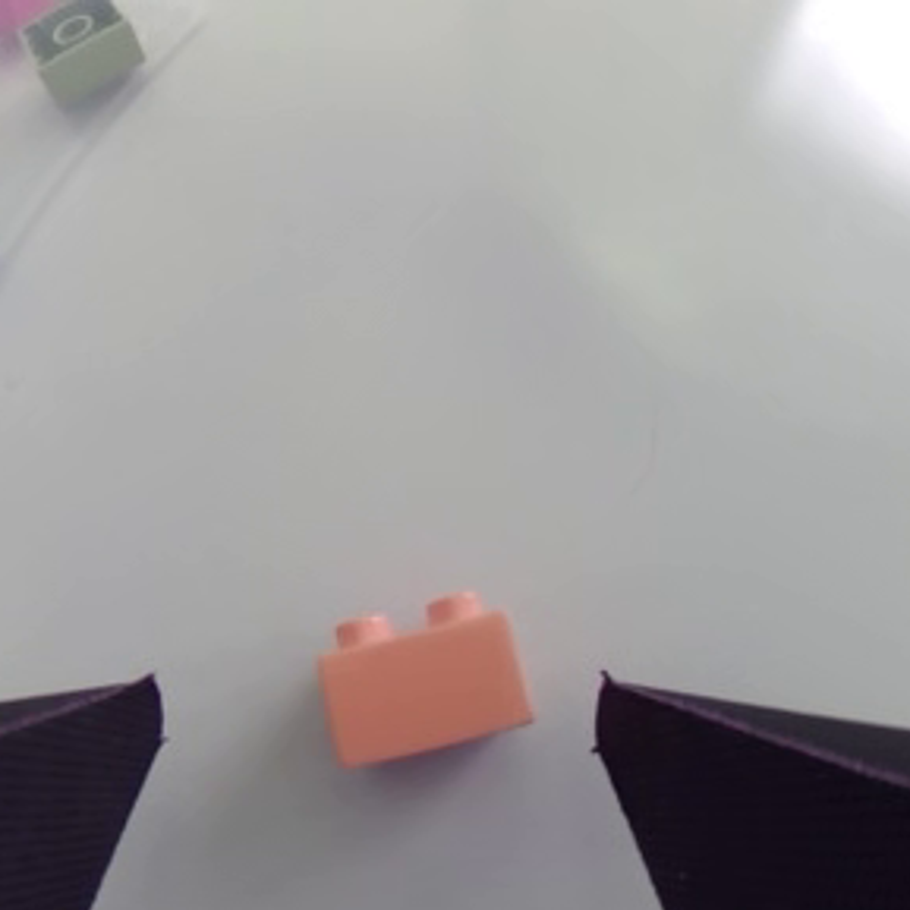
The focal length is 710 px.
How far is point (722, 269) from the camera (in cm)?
15.7
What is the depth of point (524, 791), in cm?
13.3
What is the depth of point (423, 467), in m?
0.151
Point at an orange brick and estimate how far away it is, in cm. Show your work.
Pixel: (429, 684)
Edge pixels: (324, 702), (517, 654)
Size in pixels = sqrt((517 - 324)**2 + (702 - 654)**2) = 199 px
Actual size ~ 3.1 cm
Depth = focal length * actual size / size in pixels = 710 * 3.1 / 199 = 11.1 cm
